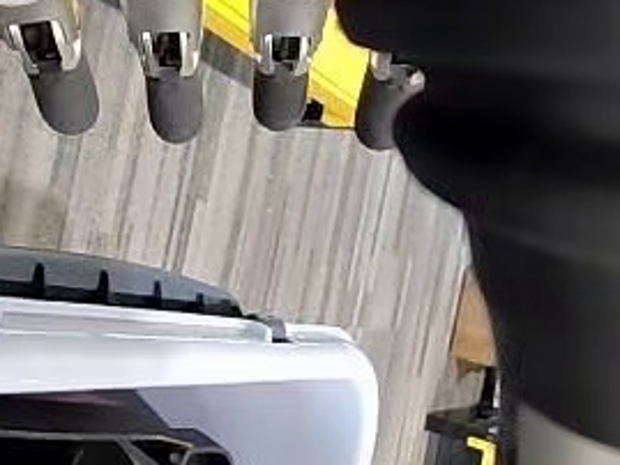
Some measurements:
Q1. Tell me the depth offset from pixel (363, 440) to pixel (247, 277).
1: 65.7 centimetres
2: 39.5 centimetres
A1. 1

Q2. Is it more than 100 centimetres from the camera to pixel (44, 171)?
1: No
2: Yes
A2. 1

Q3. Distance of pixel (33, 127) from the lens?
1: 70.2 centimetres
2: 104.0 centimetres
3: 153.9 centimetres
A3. 1

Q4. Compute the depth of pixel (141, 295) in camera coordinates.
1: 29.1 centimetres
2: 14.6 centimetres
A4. 1

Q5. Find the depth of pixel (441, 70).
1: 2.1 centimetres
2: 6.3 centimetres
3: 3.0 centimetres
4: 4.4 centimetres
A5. 2

